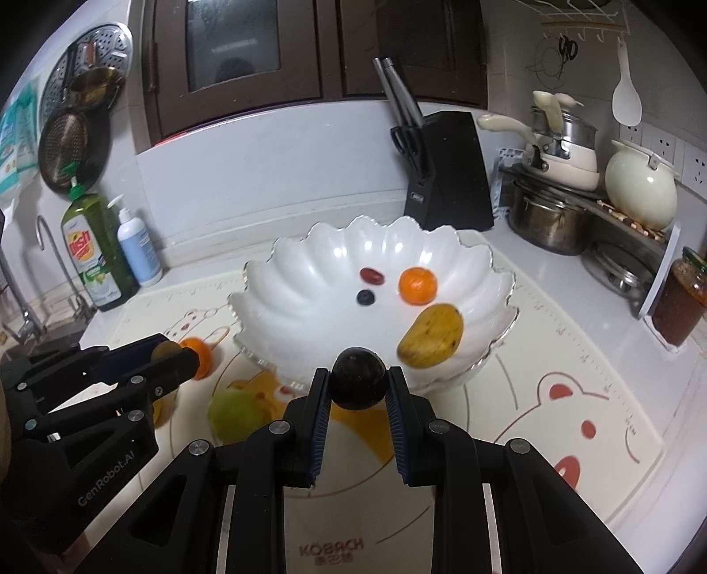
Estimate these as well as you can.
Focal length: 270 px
The camera sees point (260, 254) at a depth of 0.461 m.
distance from point (425, 121) to point (445, 451) is roughly 0.429 m
The distance between the lens and point (445, 451) is 0.064 m.
Of point (468, 404) and point (124, 310), the more distant from the viewpoint is point (124, 310).
Given point (248, 165) and point (425, 121), the farther one from the lens is point (248, 165).
The segment joining point (307, 387) and point (260, 254) has a length of 0.361 m.
